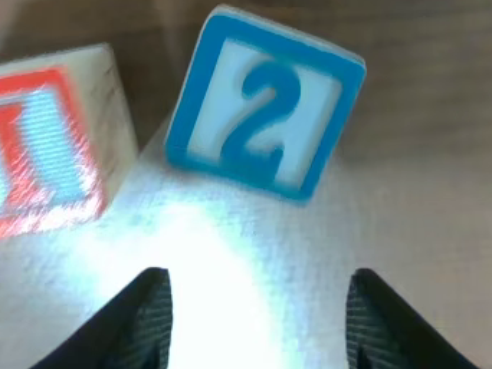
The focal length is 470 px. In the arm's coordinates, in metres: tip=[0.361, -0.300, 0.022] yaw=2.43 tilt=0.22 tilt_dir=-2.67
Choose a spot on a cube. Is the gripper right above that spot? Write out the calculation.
Cube: pixel (19, 129)
Spot straight below the gripper: (241, 227)
Error right in the image ≈ -0.041 m
Error up in the image ≈ 0.035 m
Image right, in the arm's axes = (cos(yaw), sin(yaw)) = (cos(2.43), sin(2.43)) = (-0.757, 0.653)
Image up, in the arm's axes = (-sin(yaw), cos(yaw)) = (-0.653, -0.757)
Move = error right × image right + error up × image up = -0.041 × (-0.757, 0.653) + 0.035 × (-0.653, -0.757) = (0.008, -0.053) m
New position = tip + move = (0.361, -0.300) + (0.008, -0.053) = (0.369, -0.353) m
Distance to move = √(0.008² + (-0.053)²) = 0.054 m
Lined up (within 0.02 m)? 0.054 ≥ 0.02, so no
